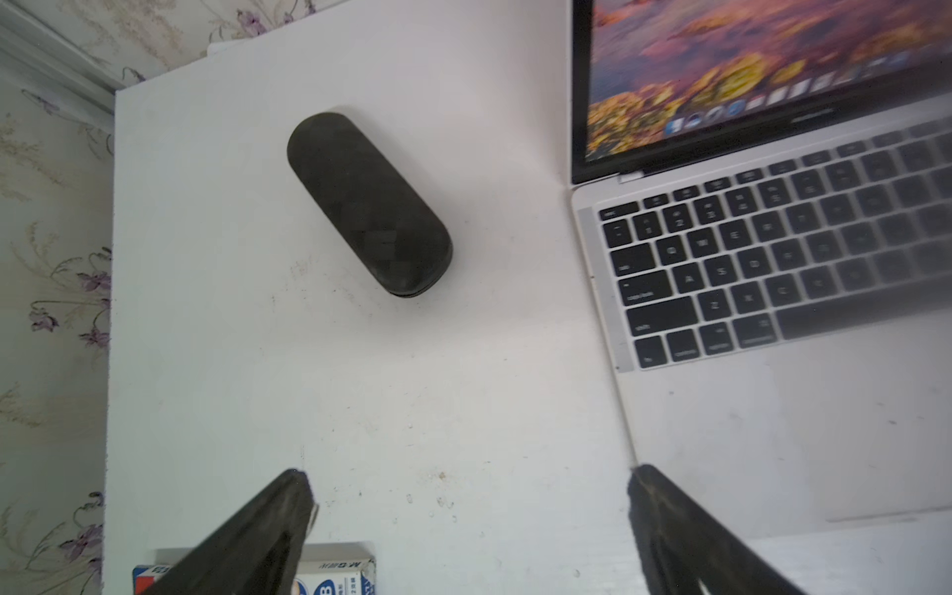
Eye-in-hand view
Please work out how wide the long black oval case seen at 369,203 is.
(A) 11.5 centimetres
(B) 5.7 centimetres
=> (B)
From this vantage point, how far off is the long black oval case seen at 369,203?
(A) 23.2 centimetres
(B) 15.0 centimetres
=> (A)
